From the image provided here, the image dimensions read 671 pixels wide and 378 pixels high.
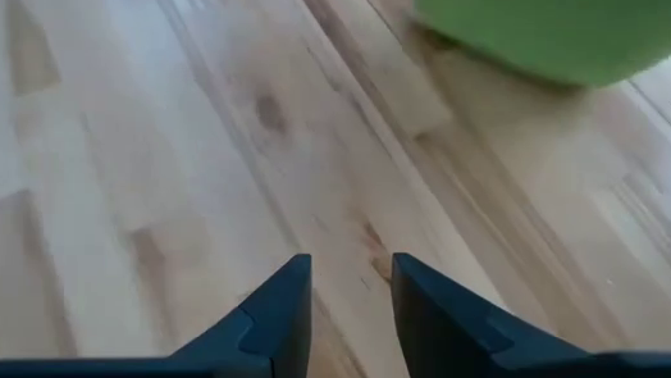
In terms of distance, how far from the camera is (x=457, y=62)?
1.010ft

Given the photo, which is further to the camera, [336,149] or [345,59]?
[345,59]

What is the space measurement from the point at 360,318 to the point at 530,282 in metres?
0.103

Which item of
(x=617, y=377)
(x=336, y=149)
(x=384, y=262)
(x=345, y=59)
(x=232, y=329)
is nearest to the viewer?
(x=617, y=377)

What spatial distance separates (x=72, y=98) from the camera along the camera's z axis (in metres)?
0.274

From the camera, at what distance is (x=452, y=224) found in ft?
0.846

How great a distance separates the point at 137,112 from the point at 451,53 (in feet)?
0.742

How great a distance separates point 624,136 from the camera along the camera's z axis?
0.292 meters

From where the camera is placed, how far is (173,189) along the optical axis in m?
0.253

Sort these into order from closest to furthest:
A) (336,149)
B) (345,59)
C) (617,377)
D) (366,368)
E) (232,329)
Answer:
(617,377) → (232,329) → (366,368) → (336,149) → (345,59)

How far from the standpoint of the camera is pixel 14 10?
11.81 inches

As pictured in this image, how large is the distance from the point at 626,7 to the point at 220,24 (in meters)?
0.252

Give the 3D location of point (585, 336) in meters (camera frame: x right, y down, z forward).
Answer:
(0.141, 0.083, 0.237)

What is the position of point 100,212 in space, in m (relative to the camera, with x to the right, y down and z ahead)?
(-0.143, 0.014, 0.244)

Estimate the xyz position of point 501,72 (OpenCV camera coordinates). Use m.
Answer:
(0.119, -0.084, 0.307)

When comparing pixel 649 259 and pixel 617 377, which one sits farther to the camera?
pixel 649 259

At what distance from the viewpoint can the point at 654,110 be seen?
0.303 metres

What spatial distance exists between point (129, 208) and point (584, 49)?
29.1cm

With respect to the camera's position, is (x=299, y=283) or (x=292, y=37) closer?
(x=299, y=283)

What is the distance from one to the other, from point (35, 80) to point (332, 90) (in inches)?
8.11

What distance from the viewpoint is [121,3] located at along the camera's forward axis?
1.016 ft

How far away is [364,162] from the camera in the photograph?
270mm

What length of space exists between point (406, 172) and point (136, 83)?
19.4 centimetres
